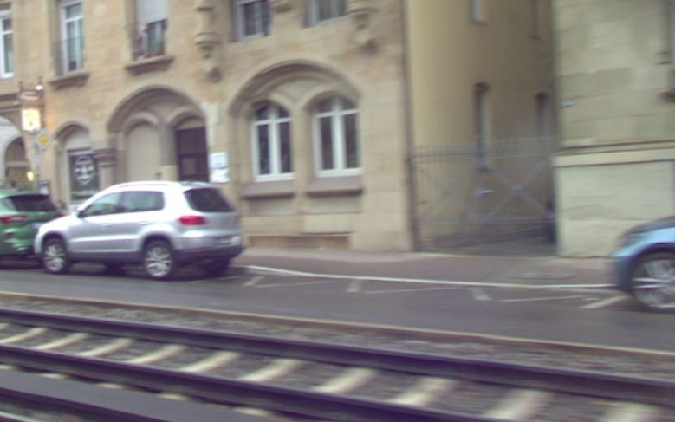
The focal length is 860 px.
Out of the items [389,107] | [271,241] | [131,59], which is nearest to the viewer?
[389,107]

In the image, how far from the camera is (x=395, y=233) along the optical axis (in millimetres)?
17431

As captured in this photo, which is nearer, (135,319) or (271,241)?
(135,319)

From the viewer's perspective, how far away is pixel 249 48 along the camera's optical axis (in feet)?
62.0

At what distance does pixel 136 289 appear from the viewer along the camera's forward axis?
13.6 metres

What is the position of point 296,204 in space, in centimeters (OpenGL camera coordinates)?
(-90, 14, -1879)

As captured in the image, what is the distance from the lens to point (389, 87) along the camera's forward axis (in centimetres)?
1731

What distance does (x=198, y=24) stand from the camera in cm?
1943

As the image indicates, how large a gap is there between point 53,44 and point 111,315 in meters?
14.8

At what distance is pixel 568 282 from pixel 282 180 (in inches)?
298

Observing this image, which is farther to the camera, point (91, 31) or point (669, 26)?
point (91, 31)

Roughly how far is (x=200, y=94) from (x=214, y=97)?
16.4 inches

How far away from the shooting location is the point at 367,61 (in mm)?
17528

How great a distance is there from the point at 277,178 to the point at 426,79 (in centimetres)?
379

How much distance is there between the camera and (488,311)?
10.9 metres

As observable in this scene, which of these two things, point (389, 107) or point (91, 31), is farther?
point (91, 31)

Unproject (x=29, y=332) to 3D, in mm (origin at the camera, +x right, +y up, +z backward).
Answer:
(-3369, -1312, -9127)

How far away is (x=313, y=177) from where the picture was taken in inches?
738

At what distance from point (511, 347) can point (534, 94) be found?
17.5m

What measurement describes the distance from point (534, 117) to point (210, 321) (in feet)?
54.4

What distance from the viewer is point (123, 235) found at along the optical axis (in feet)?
48.7

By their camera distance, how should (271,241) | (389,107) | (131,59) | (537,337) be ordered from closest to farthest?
1. (537,337)
2. (389,107)
3. (271,241)
4. (131,59)

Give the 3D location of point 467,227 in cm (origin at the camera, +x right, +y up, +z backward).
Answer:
(274, -35, -1977)
